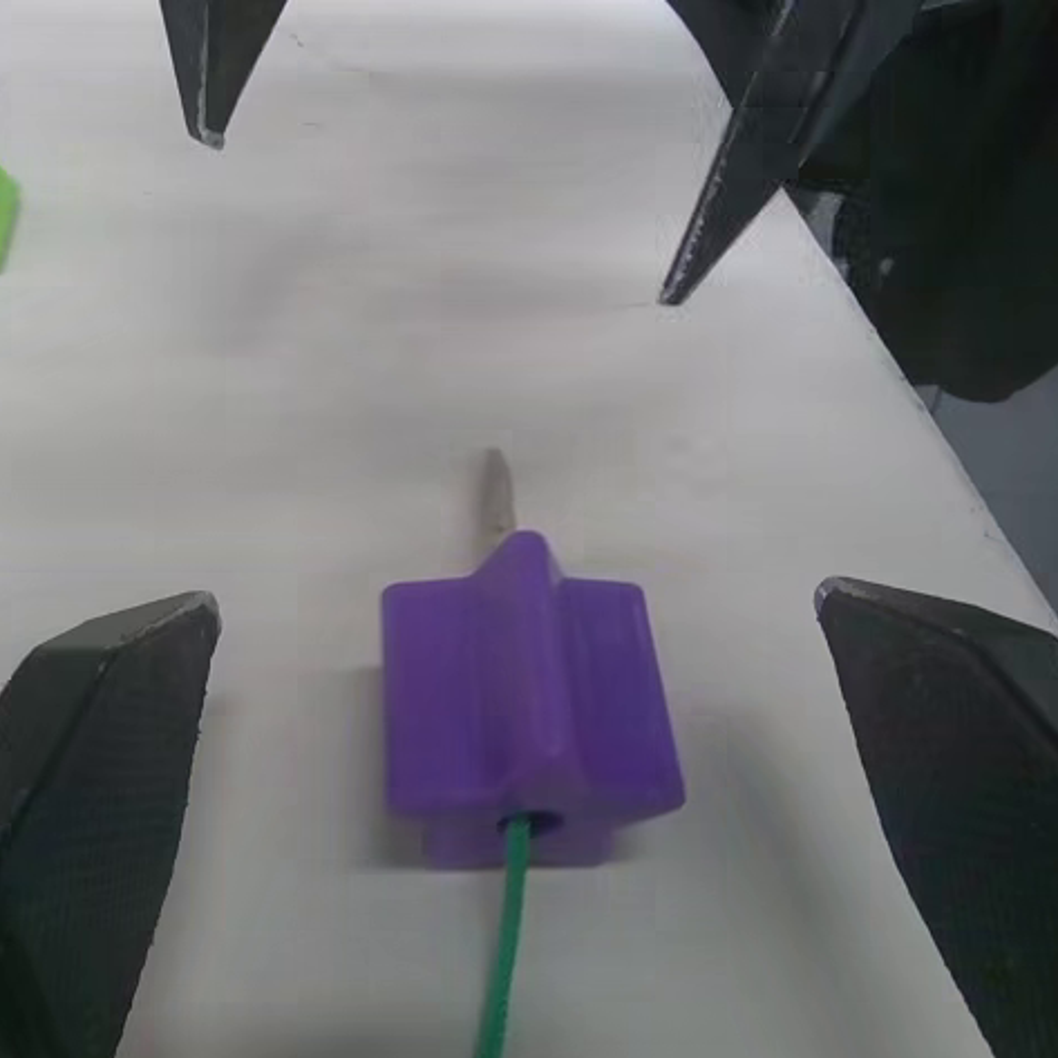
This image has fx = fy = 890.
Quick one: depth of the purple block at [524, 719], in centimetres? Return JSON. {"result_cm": 9.2}
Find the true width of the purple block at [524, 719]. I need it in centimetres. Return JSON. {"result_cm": 3.2}
